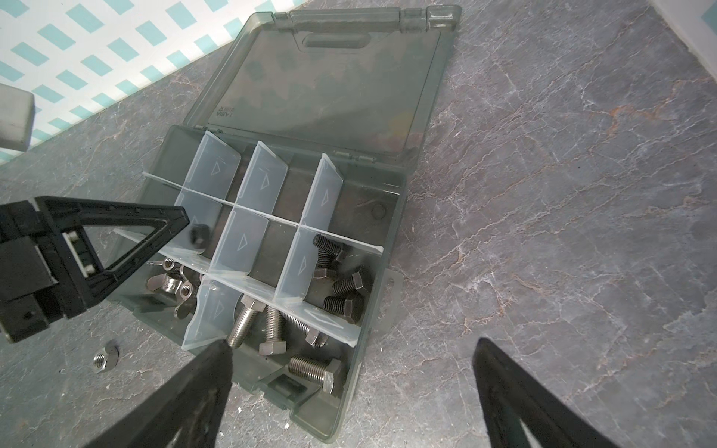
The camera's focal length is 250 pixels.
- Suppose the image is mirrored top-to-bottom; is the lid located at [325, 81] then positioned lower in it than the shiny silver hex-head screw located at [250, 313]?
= yes
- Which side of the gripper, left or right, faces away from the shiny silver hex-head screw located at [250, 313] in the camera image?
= right
